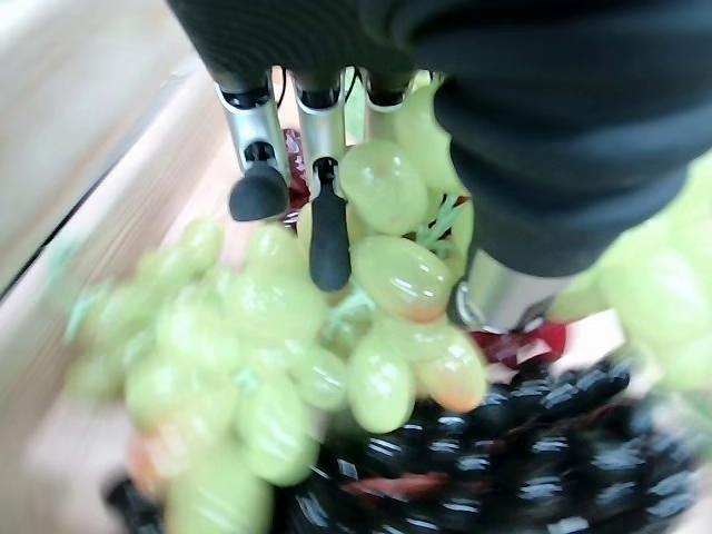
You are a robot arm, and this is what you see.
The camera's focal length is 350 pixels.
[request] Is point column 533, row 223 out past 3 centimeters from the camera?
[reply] Yes.
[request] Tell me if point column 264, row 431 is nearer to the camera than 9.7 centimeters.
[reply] No.
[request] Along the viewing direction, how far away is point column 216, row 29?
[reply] 6.8 centimeters.
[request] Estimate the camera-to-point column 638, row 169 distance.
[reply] 4.9 centimeters.
